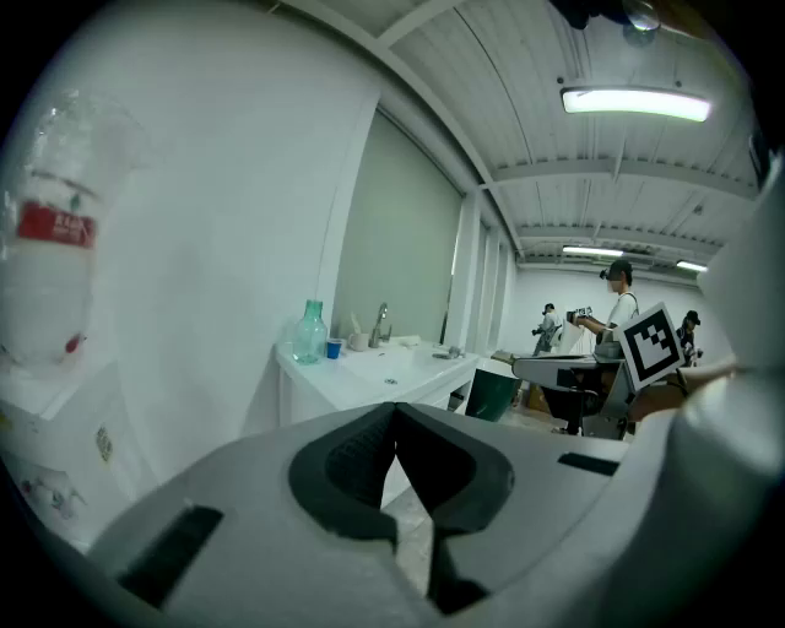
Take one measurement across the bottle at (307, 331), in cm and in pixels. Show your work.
Actual size ≈ 12.0 cm
Edge pixels: (295, 330), (327, 334)
Size in pixels = √((327 - 295)² + (334 - 330)²) = 32 px
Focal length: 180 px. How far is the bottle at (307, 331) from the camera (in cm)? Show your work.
Distance = focal length · actual size / size in pixels = 180 · 12.0 / 32 = 67.5 cm
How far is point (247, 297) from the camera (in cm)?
57.8
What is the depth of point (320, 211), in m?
0.73
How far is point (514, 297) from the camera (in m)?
3.94
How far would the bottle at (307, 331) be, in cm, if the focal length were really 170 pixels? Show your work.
Distance = focal length · actual size / size in pixels = 170 · 12.0 / 32 = 63.8 cm
